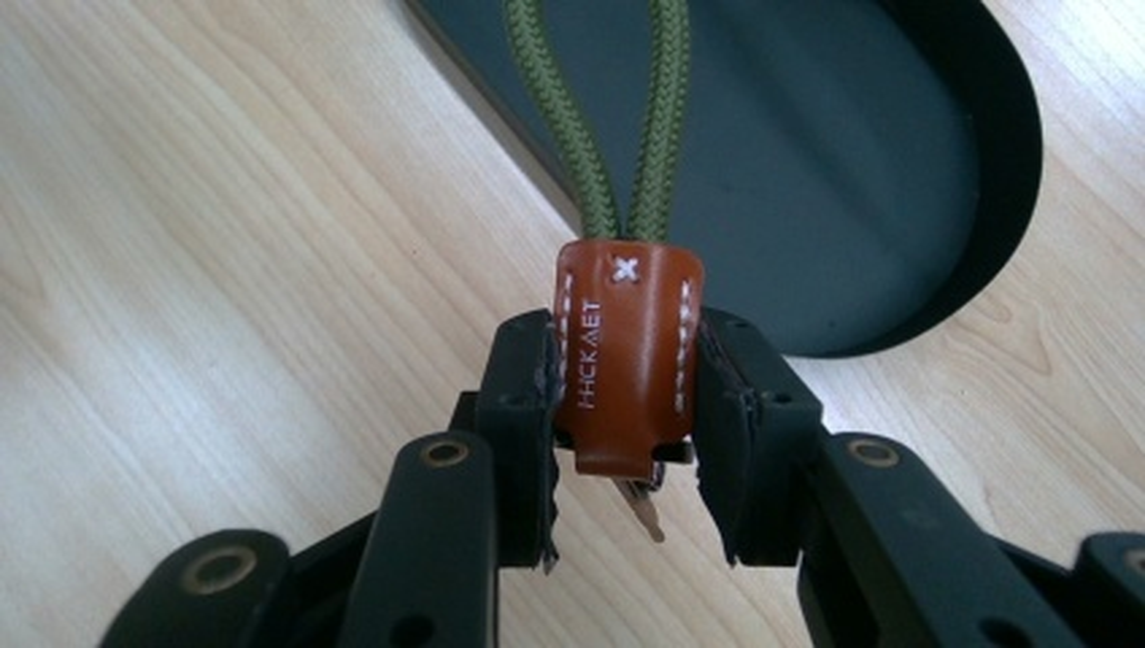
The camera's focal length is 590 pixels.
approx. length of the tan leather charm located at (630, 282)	37 mm
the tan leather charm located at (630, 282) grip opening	21 mm
